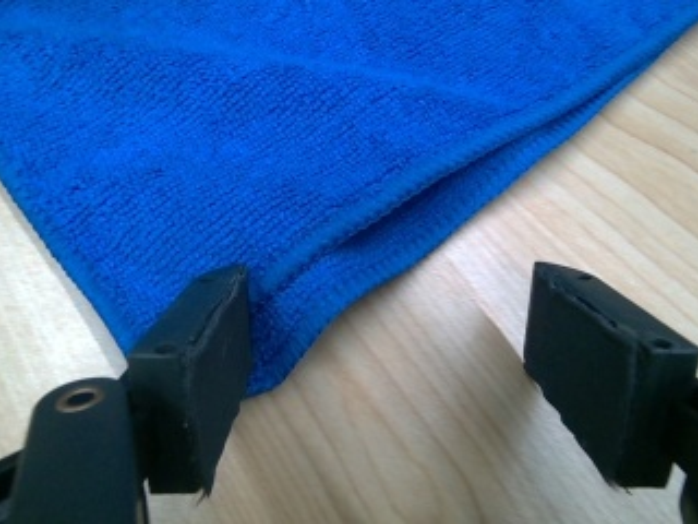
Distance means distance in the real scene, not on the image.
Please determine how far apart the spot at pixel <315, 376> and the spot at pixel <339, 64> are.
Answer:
85 millimeters
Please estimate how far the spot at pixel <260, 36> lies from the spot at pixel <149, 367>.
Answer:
109 millimeters
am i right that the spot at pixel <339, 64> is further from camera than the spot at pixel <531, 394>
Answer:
yes
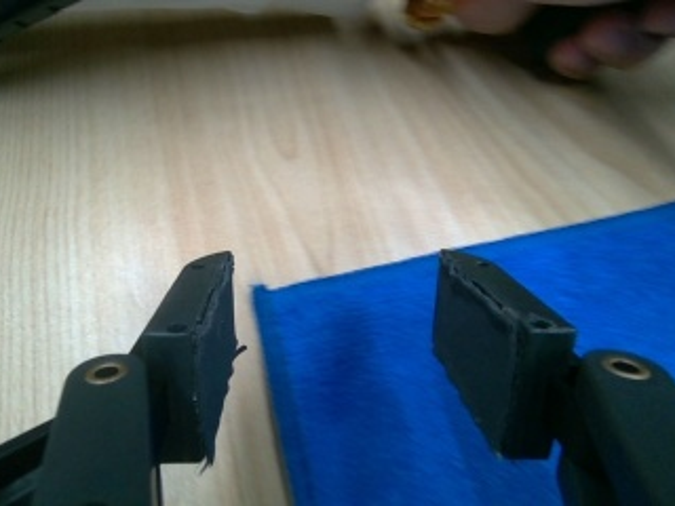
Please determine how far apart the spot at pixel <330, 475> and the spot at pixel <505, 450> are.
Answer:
54 millimeters
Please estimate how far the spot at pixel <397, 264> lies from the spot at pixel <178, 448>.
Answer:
94 millimeters
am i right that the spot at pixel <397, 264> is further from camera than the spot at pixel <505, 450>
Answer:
yes
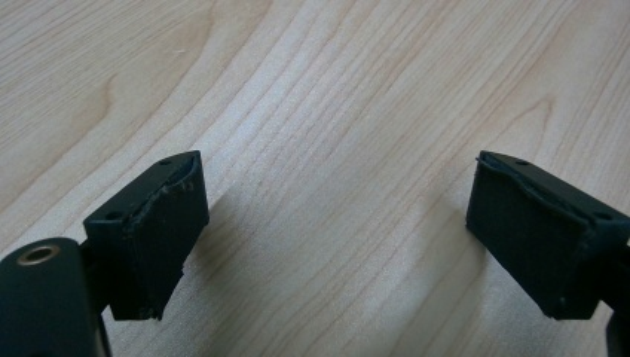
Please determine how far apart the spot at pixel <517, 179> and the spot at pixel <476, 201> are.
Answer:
17 millimeters
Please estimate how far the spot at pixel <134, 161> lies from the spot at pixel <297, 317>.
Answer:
74 millimeters
